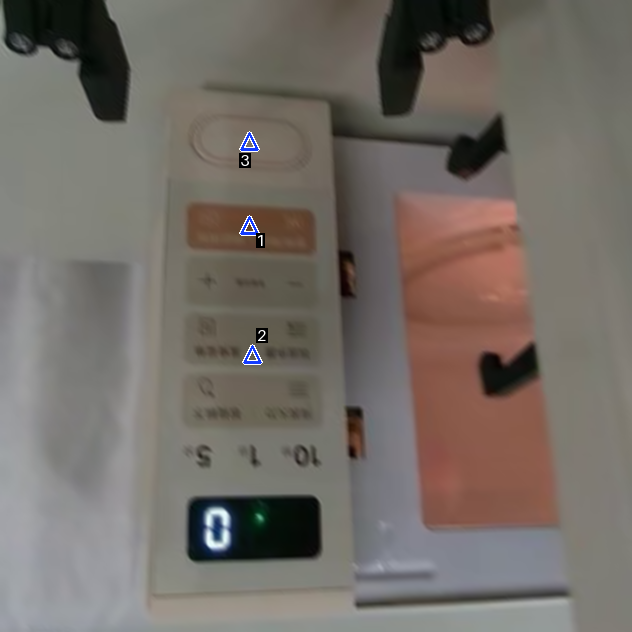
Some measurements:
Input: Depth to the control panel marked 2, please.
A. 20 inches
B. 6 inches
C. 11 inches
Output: C. 11 inches
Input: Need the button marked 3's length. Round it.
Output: 2 inches.
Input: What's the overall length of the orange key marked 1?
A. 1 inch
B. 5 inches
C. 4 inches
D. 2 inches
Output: D. 2 inches
